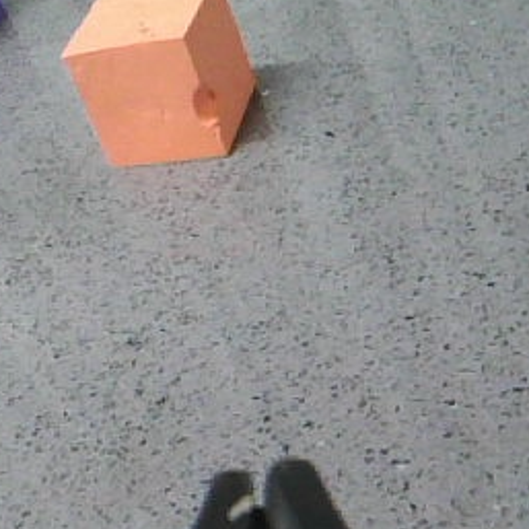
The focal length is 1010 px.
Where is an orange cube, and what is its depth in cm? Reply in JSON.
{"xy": [157, 62], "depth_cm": 43.0}
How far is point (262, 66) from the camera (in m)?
0.507
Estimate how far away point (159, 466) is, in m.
0.329
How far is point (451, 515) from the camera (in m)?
0.284
